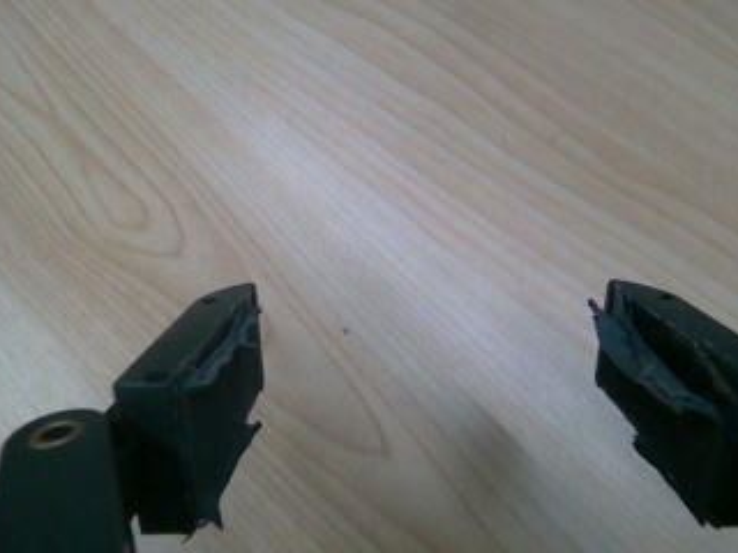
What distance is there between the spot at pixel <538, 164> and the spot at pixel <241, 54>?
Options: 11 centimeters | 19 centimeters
11 centimeters
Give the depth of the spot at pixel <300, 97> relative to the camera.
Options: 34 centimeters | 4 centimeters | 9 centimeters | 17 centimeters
17 centimeters
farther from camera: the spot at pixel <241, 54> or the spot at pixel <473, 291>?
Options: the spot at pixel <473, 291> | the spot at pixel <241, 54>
the spot at pixel <241, 54>
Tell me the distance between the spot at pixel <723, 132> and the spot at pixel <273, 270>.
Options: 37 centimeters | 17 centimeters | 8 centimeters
17 centimeters
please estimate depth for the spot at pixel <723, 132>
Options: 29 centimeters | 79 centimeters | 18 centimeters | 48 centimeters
18 centimeters
